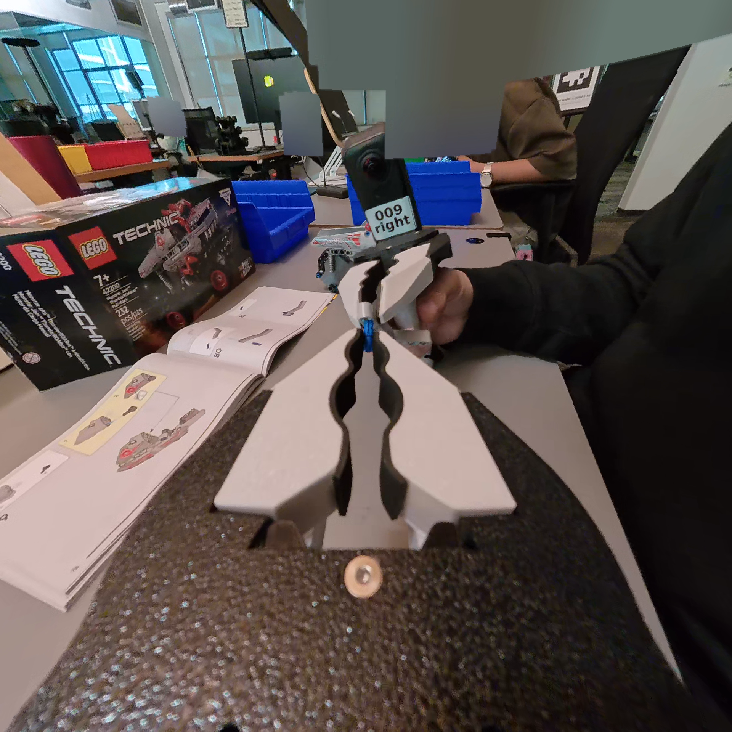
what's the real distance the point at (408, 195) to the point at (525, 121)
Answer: Best guess: 96.9 cm.
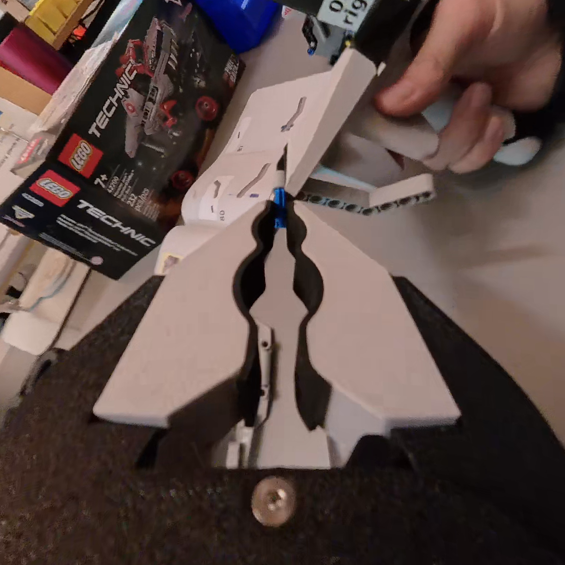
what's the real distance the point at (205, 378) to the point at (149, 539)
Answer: Best guess: 2.7 cm.
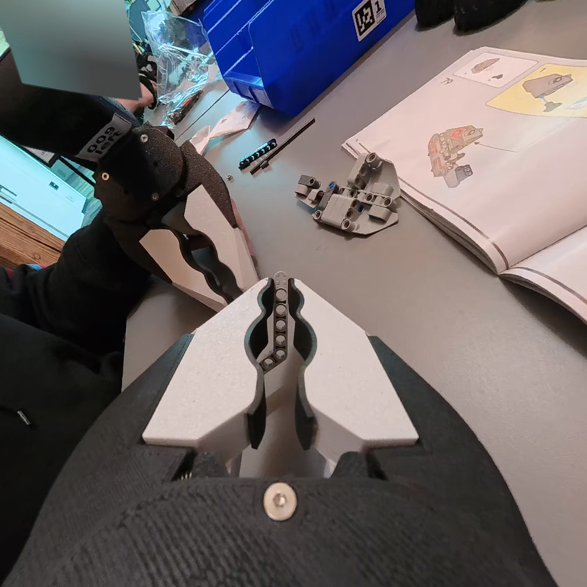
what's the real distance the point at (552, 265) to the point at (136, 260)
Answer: Best guess: 24.4 cm.
